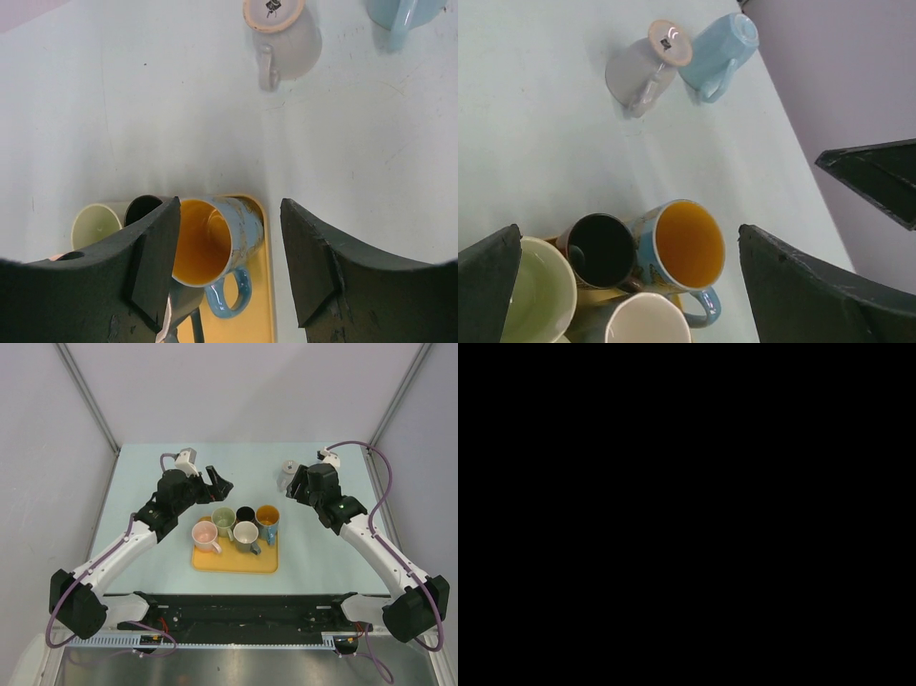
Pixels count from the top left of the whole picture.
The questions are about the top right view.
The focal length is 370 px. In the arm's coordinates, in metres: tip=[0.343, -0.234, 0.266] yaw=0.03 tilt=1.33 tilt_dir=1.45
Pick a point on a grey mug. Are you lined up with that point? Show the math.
Grey mug: at (639, 75)
Where the gripper would land if lowered vertically: (493, 299)
Error right in the picture ≈ 0.126 m
Error up in the picture ≈ 0.272 m
Picture right, in the arm's axes = (cos(yaw), sin(yaw)) = (cos(0.03), sin(0.03)) = (1.000, 0.030)
Picture up, in the arm's axes = (-sin(yaw), cos(yaw)) = (-0.030, 1.000)
Move = error right * picture right + error up * picture up = 0.126 * (1.000, 0.030) + 0.272 * (-0.030, 1.000) = (0.118, 0.276) m
New position = tip + move = (0.343, -0.234) + (0.118, 0.276) = (0.461, 0.042) m
Length of the move = sqrt(0.118^2 + 0.276^2) = 0.300 m
Lined up (within 0.02 m)? 0.300 >= 0.02, so no
